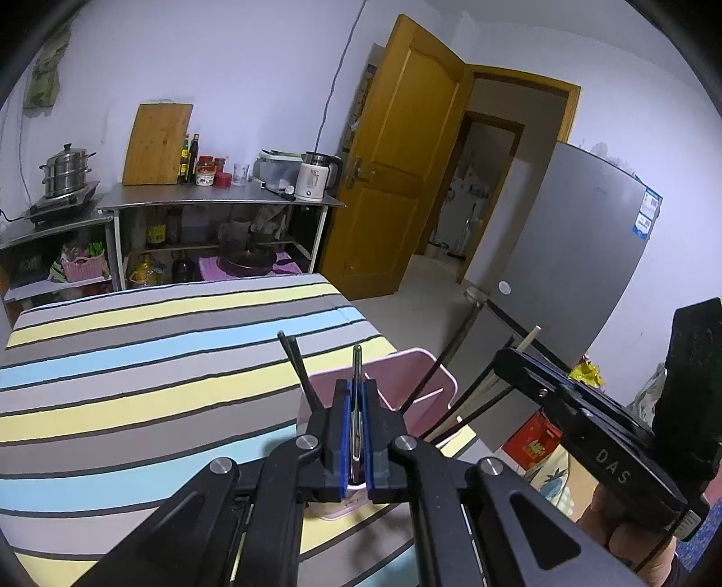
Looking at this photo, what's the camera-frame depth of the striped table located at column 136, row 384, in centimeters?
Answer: Approximately 27.9 cm.
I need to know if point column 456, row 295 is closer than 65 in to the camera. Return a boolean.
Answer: false
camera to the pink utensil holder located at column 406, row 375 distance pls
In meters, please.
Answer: Approximately 0.300 m.
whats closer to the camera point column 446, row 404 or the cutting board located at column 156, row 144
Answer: Point column 446, row 404 sits closer.
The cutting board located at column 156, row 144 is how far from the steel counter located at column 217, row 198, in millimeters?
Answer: It comes to 543 mm.
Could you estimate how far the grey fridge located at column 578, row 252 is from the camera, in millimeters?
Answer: 755 mm or so.
